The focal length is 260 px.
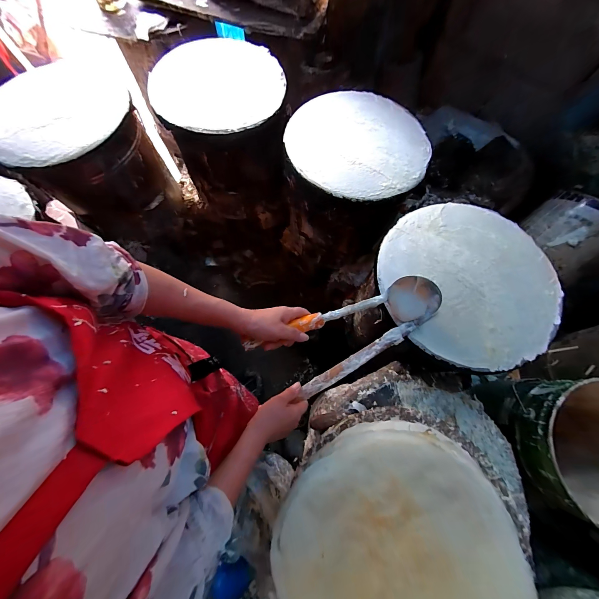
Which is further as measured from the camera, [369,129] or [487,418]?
[369,129]

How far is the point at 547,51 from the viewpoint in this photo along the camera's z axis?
0.805 meters

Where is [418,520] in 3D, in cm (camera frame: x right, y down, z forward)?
(19.4, 36.0, 42.4)

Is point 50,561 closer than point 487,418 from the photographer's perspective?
Yes

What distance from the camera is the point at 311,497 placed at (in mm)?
421

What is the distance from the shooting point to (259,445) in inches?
17.41

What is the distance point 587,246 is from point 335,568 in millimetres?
975

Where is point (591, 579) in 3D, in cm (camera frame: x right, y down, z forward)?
(63.3, 60.7, 56.5)

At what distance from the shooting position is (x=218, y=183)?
0.875 meters

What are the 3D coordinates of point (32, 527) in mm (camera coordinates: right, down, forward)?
(-150, 128, 146)

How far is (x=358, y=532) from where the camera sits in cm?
42.0

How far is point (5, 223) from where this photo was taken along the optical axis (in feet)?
0.794

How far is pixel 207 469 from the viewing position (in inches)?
13.75

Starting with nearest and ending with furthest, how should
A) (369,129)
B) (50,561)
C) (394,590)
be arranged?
(50,561)
(394,590)
(369,129)

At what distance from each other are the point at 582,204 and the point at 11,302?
3.873 ft

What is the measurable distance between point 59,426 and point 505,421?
0.848m

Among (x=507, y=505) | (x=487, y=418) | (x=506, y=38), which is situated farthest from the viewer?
(x=506, y=38)

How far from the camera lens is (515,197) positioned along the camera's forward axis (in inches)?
36.01

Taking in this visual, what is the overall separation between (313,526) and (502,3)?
4.787 feet

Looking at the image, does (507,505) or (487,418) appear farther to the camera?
(487,418)

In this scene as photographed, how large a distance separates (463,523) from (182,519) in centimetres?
43.1

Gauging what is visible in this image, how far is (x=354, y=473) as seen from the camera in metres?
0.433

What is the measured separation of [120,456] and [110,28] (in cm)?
130.1
